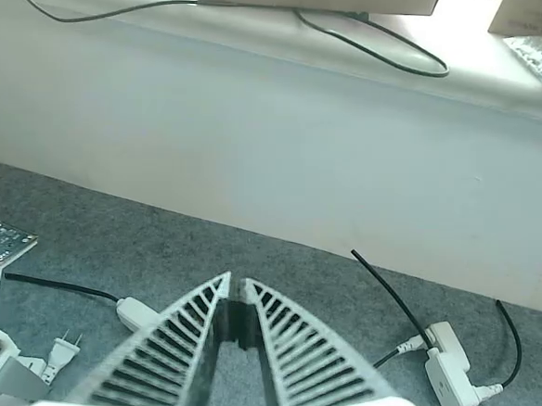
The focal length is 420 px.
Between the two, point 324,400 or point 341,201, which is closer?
point 324,400

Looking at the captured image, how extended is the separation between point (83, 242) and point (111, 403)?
1.449 feet

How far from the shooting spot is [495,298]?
1.629 ft

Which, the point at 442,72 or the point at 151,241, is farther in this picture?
the point at 151,241

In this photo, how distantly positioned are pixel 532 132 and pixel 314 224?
0.234 meters

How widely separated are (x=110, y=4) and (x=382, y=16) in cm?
21.3

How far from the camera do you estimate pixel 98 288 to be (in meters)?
0.444

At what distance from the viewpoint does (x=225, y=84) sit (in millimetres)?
382

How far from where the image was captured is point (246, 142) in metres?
0.424

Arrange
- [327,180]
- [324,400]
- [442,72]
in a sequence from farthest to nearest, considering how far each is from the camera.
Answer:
[327,180] > [442,72] > [324,400]

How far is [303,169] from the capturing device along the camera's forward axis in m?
0.431

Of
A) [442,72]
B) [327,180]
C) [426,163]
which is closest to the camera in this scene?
[442,72]

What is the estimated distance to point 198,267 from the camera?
1.568 feet

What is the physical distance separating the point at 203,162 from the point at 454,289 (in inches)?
12.98

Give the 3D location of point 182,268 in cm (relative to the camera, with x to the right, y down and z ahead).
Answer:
(-10.1, 7.4, 47.5)

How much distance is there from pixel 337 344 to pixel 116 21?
35.6 cm

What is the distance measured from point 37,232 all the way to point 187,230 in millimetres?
170

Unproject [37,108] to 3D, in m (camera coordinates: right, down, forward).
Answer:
(-0.258, -0.104, 0.465)

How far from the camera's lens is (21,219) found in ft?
1.626

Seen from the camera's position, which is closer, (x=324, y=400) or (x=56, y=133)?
(x=324, y=400)

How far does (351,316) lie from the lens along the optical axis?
457 millimetres

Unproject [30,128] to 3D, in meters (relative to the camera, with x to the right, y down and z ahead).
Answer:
(-0.281, -0.087, 0.491)

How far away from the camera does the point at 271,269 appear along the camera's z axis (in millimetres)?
488
